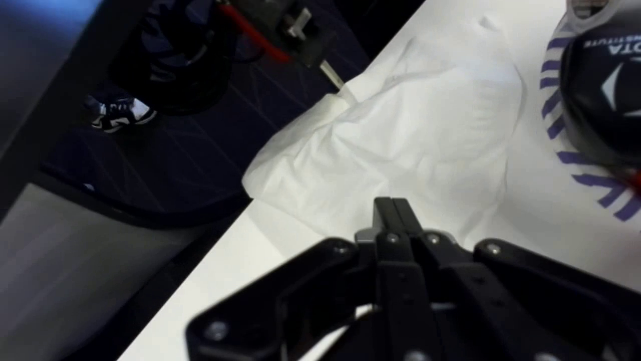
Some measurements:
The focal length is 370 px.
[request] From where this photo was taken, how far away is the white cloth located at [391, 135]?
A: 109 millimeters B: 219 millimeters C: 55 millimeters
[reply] B
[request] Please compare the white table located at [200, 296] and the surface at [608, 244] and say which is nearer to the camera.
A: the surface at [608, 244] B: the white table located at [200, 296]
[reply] A
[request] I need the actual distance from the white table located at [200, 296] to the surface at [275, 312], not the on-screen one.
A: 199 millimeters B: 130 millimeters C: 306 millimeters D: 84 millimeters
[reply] A
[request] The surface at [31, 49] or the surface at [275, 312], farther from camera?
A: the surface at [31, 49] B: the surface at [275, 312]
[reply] A
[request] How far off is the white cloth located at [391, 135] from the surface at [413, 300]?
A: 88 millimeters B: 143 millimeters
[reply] B
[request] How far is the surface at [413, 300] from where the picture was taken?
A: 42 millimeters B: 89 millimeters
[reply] B
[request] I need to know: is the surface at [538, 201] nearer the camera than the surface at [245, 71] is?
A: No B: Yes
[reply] B
